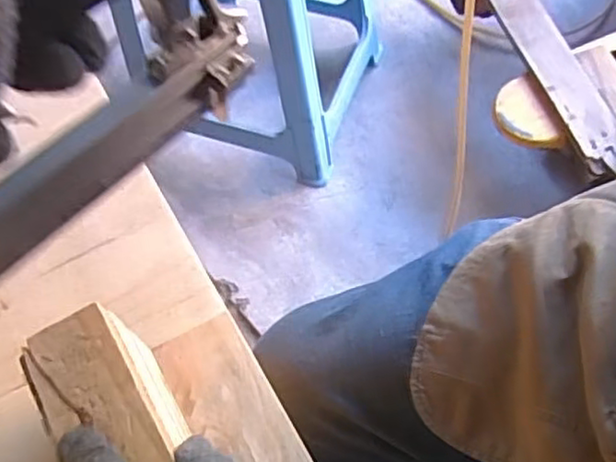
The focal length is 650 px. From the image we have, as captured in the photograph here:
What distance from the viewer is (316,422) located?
536 millimetres

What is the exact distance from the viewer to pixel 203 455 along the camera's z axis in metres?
0.33

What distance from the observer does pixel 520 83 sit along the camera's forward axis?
1.13m

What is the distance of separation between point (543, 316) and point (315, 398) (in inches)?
7.83

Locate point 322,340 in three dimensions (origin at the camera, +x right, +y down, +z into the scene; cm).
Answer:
(1.3, 9.3, 54.2)

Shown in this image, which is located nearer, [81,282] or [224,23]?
[224,23]

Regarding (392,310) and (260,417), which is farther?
(392,310)

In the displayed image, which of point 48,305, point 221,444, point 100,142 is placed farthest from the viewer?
point 48,305

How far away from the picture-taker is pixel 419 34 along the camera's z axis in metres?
1.43

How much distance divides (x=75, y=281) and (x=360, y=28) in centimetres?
96.7

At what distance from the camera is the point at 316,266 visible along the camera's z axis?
1.19 metres

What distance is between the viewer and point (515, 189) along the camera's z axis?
1257mm

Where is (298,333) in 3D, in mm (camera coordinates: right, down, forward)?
(-7, 90, 561)

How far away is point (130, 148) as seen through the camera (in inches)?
14.05

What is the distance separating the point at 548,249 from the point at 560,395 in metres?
0.12

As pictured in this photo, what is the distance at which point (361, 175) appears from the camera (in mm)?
1264

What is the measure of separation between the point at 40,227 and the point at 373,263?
34.93 inches

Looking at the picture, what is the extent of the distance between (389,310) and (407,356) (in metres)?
0.04

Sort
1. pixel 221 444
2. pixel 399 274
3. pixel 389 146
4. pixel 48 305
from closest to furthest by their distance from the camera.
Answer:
pixel 221 444 < pixel 48 305 < pixel 399 274 < pixel 389 146

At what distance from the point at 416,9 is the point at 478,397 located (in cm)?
115.6

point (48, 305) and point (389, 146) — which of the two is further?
point (389, 146)

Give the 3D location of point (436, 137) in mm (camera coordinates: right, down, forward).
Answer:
(258, -177, 1314)

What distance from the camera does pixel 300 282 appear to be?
1.18 metres
